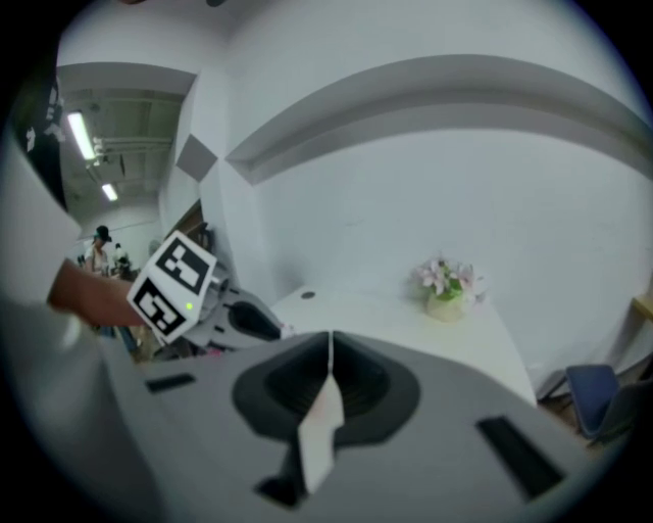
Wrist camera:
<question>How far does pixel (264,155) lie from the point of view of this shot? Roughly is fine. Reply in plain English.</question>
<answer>Relative to the camera, pixel (264,155) sits at a depth of 69 centimetres.</answer>
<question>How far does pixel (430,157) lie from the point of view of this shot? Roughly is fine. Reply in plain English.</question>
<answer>Relative to the camera, pixel (430,157) sits at a depth of 38 centimetres.</answer>
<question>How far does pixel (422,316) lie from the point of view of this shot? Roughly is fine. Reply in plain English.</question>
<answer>Relative to the camera, pixel (422,316) sits at a depth of 43 centimetres.</answer>
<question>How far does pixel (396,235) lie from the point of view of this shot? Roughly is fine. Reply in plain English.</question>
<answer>Relative to the camera, pixel (396,235) sits at a depth of 51 centimetres.</answer>
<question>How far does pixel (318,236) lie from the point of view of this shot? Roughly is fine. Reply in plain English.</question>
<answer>Relative to the camera, pixel (318,236) sits at a depth of 67 centimetres.</answer>
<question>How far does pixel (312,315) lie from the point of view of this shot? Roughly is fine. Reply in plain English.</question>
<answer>Relative to the camera, pixel (312,315) sits at a depth of 54 centimetres.</answer>
